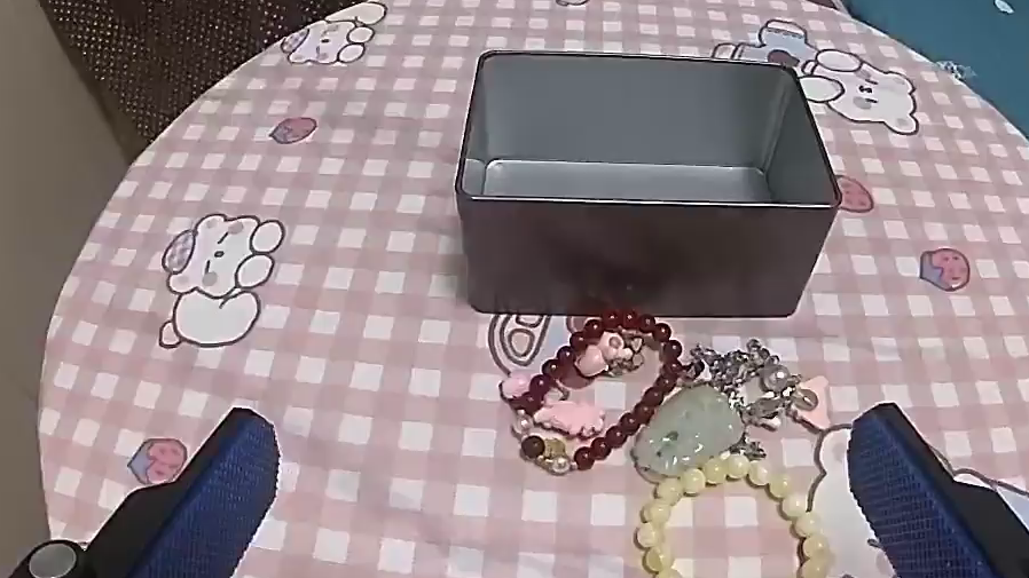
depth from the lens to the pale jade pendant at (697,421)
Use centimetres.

25.7 cm

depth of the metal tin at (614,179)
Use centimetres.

35.6 cm

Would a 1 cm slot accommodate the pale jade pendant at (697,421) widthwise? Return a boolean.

false

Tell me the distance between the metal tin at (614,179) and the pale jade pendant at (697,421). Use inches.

5.5 in

